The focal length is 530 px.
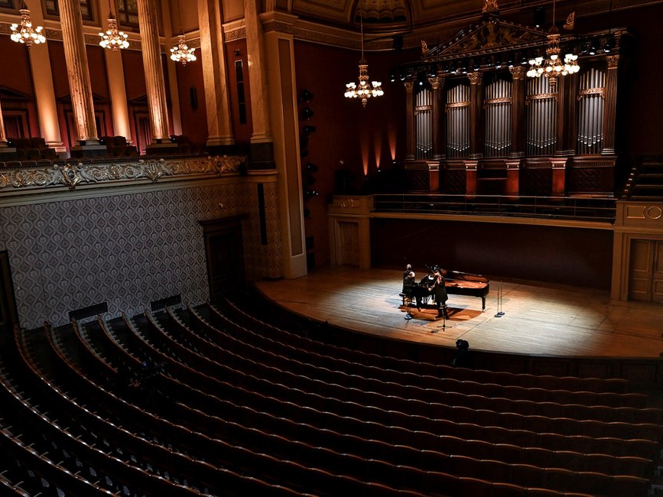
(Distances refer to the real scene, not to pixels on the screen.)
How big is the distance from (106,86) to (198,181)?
4.92 metres

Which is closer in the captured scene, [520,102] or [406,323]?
[406,323]

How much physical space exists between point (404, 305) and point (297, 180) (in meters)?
4.93

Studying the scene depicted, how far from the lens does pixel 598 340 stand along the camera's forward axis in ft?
29.7

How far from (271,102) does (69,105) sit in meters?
5.90

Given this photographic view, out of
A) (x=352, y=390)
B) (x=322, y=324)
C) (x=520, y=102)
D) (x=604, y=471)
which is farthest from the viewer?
(x=520, y=102)

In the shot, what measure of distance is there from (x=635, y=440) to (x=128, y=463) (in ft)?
16.2

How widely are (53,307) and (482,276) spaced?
9.86m

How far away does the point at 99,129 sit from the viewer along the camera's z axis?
15.6 m

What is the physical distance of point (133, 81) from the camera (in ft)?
53.1

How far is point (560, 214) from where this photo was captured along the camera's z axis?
486 inches

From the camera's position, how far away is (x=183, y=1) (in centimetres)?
1545

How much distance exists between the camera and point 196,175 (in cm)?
1345

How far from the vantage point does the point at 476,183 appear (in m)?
14.7

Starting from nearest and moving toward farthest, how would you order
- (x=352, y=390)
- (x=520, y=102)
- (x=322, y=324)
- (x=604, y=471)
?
(x=604, y=471) → (x=352, y=390) → (x=322, y=324) → (x=520, y=102)

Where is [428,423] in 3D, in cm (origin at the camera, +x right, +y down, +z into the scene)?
(107, 193, 584)

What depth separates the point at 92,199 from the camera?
11.6 m

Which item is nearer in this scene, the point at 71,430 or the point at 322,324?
the point at 71,430

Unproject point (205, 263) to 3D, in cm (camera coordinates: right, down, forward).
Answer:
(-332, 39, 1389)

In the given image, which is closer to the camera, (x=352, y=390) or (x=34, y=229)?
(x=352, y=390)

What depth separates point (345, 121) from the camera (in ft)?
52.6

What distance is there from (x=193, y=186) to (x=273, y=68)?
371 centimetres

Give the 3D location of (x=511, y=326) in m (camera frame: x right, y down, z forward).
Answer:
(3.41, 1.49, 10.04)
